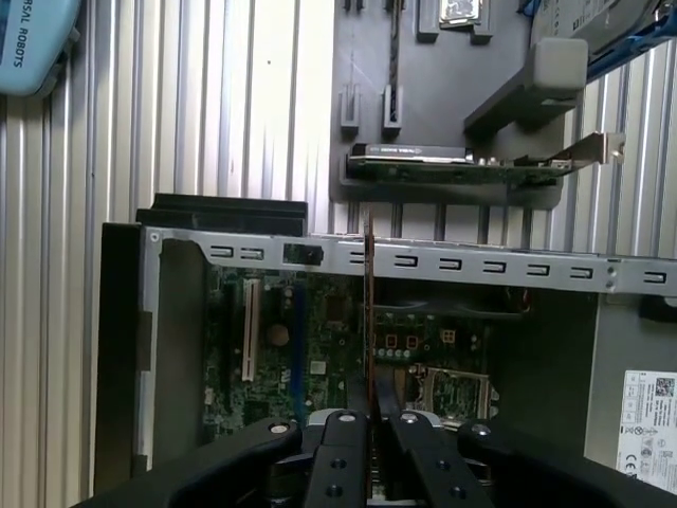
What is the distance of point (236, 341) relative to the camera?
36.2cm

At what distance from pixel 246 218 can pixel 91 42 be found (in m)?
0.277

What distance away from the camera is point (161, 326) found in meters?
0.220

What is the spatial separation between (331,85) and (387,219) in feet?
0.421

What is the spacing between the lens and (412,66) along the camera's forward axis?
0.362 meters

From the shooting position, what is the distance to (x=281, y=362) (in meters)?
0.368

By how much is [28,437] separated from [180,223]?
1.038 ft

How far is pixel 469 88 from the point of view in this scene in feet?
1.190

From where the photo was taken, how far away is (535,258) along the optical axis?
0.206 m

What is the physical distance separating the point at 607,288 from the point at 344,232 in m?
0.215

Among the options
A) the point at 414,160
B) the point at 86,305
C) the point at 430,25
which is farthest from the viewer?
the point at 86,305

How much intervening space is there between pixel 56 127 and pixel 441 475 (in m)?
0.426

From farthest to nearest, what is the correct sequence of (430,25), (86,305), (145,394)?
1. (86,305)
2. (430,25)
3. (145,394)

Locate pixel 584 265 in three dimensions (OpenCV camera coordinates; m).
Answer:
(0.122, 0.003, 0.207)

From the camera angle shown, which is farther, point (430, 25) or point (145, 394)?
point (430, 25)

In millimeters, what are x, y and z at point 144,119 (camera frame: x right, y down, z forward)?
(-173, -124, 368)

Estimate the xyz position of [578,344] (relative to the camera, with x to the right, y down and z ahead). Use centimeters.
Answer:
(13.8, 5.0, 23.9)

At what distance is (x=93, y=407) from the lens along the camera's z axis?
0.379 metres

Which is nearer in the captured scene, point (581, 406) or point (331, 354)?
point (581, 406)

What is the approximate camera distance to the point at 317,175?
0.371 meters

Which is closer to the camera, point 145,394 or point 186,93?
point 145,394

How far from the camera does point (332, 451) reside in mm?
96

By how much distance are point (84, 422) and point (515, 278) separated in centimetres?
39.1
